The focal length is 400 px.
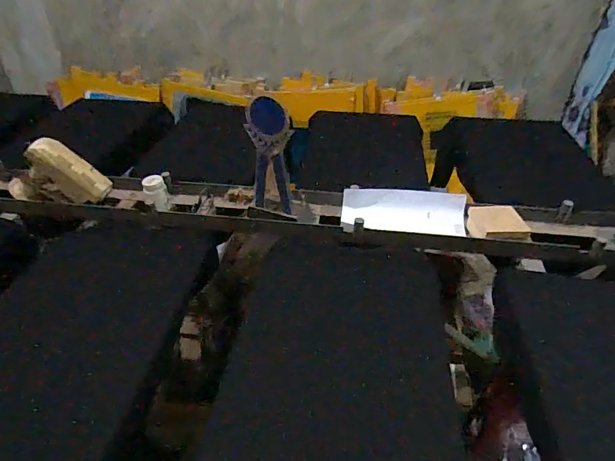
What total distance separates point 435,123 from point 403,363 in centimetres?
156.8

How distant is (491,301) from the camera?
1.026 metres

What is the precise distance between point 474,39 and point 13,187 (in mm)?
2333

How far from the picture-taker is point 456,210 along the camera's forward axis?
3.636 feet

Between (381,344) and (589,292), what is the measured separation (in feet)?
1.652

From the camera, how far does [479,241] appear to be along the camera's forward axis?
3.417 ft

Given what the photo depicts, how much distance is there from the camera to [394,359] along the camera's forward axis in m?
1.065

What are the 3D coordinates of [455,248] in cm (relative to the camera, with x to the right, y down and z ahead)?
(38.8, 4.8, 106.6)

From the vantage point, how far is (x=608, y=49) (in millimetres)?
2043

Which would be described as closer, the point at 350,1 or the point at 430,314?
the point at 430,314

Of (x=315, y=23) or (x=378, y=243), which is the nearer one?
(x=378, y=243)

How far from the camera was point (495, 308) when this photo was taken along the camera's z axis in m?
1.022

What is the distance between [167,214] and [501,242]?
89.7cm

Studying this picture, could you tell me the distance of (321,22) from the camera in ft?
7.736

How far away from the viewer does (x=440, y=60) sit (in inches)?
94.10

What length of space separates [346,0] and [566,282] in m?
2.000

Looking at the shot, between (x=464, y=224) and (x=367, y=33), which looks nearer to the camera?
(x=464, y=224)

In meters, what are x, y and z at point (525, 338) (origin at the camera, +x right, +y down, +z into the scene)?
(0.527, 0.261, 0.986)

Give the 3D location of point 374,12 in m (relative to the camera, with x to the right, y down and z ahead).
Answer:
(0.384, -1.255, 2.332)

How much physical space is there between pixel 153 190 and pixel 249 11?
1.703 metres

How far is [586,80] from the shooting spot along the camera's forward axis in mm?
2129
